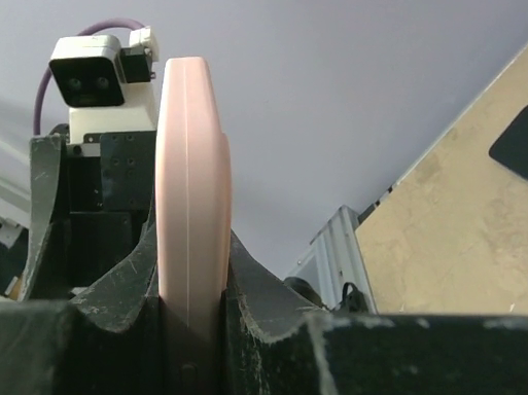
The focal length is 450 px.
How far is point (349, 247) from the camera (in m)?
0.688
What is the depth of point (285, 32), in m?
0.653
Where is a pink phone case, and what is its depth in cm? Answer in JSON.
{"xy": [194, 160], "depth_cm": 8.2}
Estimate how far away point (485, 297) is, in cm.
41.9
